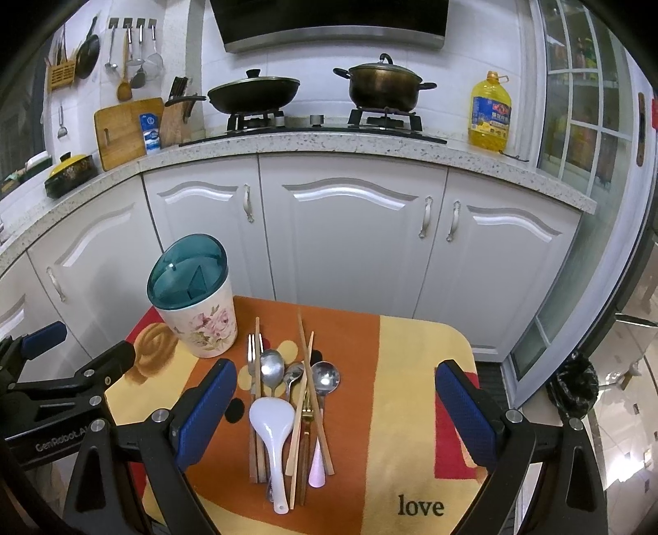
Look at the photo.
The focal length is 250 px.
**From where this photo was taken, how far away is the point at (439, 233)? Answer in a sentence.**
It's roughly 0.573 meters from the lens.

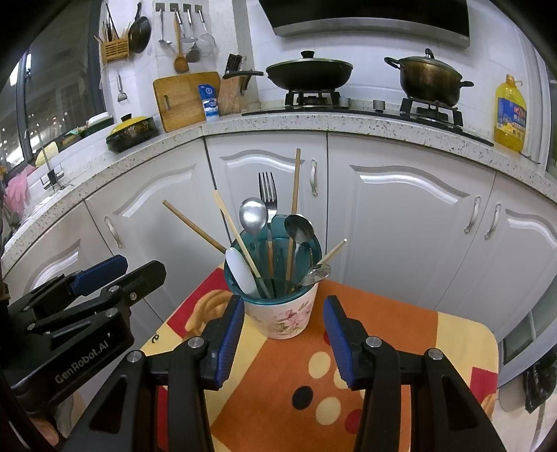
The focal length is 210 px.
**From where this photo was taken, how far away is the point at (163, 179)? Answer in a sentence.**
It's roughly 0.584 meters from the lens.

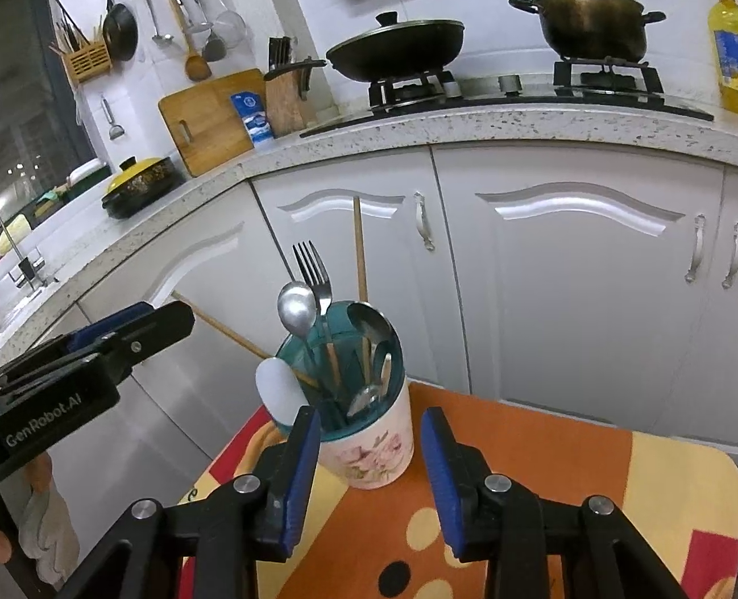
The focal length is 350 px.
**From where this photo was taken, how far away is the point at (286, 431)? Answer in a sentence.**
It's roughly 0.250 meters from the lens.

